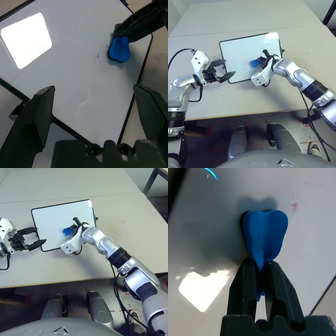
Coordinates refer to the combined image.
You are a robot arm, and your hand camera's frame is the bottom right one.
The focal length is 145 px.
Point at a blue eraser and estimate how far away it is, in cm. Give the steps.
Position in the image: (265, 230)
Edges: (263, 211), (267, 262)
Size in pixels = sqrt((267 - 263)^2 + (262 - 211)^2) = 51 px
Actual size: about 3.9 cm
Depth = focal length * actual size / size in pixels = 145 * 3.9 / 51 = 11.1 cm
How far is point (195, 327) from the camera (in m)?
0.141
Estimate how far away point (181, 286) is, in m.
0.120
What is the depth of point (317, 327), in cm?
6.2
